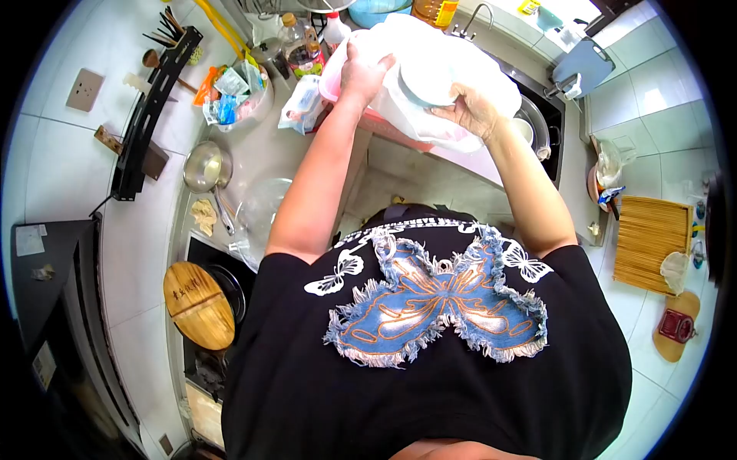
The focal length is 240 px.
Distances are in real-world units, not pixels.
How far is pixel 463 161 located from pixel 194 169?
0.890 m

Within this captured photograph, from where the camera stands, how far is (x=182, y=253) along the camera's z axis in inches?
28.09

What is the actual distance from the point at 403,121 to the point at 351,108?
0.324 feet

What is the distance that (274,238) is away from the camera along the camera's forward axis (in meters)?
0.312

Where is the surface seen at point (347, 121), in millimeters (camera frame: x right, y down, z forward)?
(-23, -144, 297)

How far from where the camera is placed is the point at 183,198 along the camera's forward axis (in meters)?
0.668

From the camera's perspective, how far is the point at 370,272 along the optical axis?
21.2 centimetres

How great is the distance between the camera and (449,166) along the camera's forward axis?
1.427 metres

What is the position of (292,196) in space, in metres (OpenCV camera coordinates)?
(-0.097, -0.043, 0.308)

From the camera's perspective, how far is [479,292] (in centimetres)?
18.1

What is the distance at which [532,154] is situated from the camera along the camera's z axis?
0.280 m

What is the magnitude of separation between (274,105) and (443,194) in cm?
110.8

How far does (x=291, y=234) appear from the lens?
1.019ft

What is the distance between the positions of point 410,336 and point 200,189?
2.363 feet

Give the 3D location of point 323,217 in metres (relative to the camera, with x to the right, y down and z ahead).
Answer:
(-0.057, -0.014, 0.326)

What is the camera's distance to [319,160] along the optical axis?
0.982 feet

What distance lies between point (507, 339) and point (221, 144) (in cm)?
88.5

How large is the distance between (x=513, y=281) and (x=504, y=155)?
0.225 m
